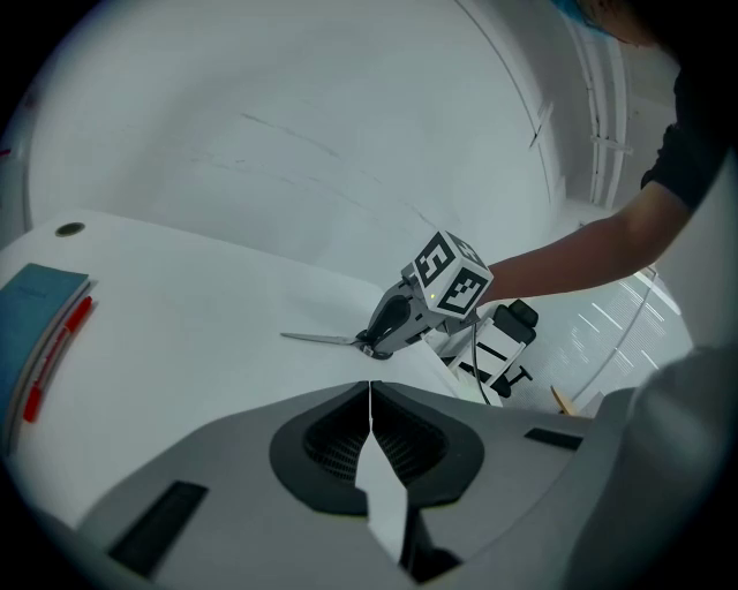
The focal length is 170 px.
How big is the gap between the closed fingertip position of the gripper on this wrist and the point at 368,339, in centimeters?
17.5

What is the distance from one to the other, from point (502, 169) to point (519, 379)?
5.858 ft

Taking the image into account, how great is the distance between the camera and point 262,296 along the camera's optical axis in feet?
0.842

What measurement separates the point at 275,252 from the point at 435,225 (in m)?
0.723

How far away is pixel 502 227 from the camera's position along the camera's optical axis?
102.4 centimetres

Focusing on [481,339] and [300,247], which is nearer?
[300,247]

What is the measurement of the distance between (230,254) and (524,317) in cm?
231.2

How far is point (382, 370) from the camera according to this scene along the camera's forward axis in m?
0.260

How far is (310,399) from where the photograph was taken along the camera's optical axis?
0.266ft

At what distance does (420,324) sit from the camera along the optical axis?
217 millimetres

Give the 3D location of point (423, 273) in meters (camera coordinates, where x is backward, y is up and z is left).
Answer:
(-0.197, 0.025, -0.064)

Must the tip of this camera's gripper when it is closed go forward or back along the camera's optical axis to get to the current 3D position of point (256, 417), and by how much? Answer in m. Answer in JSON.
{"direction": "back", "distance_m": 0.052}

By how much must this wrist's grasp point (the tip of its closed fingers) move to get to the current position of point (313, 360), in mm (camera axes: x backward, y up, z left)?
(-102, -31, 79)

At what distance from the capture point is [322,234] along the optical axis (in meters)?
0.608

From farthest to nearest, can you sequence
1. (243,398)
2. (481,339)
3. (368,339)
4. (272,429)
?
(481,339) → (368,339) → (243,398) → (272,429)

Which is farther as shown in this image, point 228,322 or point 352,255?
point 352,255

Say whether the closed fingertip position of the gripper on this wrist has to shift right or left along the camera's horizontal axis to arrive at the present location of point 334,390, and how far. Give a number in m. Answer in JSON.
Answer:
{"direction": "left", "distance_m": 0.028}

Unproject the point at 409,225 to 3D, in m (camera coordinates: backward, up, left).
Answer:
(-0.736, 0.312, -0.185)

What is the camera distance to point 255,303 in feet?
0.775

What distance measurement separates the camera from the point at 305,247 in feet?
1.988

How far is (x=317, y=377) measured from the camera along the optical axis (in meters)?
0.194

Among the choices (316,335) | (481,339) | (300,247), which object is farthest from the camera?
(481,339)

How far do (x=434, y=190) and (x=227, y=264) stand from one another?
0.799 meters

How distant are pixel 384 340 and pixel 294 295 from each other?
18.2 centimetres

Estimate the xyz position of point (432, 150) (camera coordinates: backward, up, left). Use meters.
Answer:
(-0.567, 0.592, -0.263)

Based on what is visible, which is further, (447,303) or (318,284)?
(318,284)

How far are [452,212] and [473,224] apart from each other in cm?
21.4
